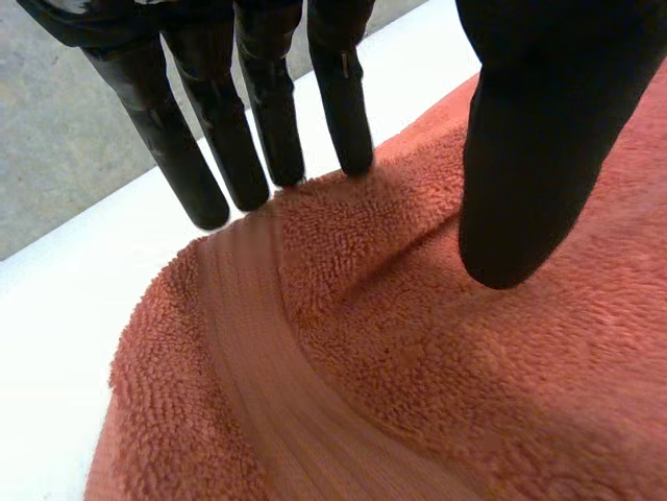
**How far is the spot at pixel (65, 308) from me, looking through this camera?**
13.0 in

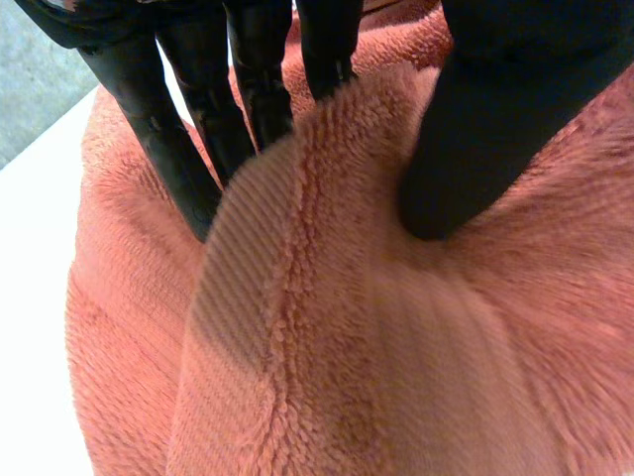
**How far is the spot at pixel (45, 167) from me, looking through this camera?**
17.3 in

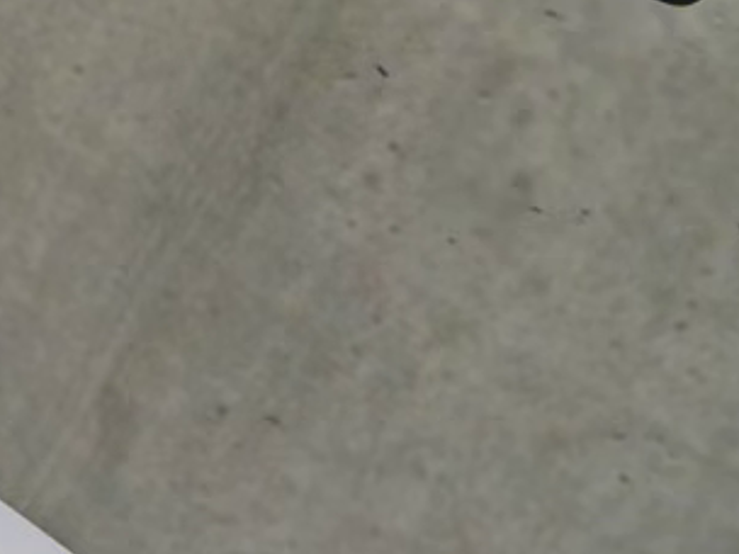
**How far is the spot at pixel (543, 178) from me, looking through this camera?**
26.5 in

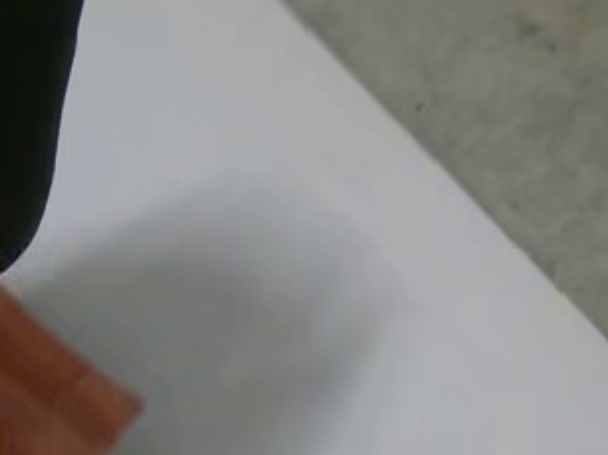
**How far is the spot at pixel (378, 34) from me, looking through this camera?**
20.7 in

